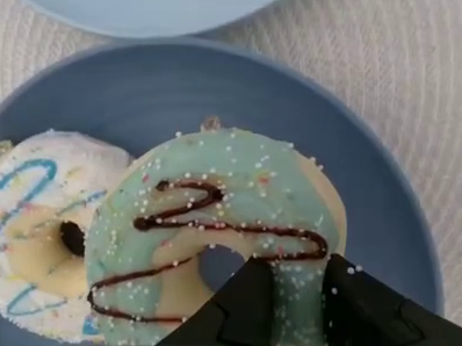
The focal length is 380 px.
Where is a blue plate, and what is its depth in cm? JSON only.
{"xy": [375, 184], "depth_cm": 13.7}
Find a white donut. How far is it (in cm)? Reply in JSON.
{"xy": [33, 222], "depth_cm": 13.8}
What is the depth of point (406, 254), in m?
0.135
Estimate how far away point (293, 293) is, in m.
0.093
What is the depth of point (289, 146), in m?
0.097
